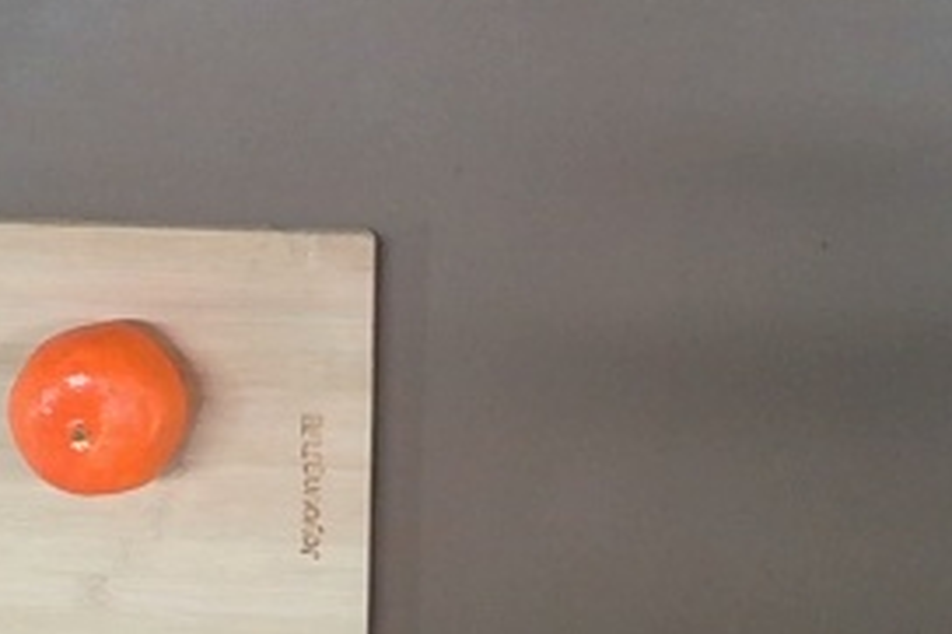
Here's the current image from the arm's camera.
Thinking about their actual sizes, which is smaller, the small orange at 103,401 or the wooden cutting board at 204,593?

the small orange

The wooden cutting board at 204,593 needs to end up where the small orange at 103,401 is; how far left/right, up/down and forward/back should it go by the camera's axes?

left 34 mm, up 101 mm, back 71 mm

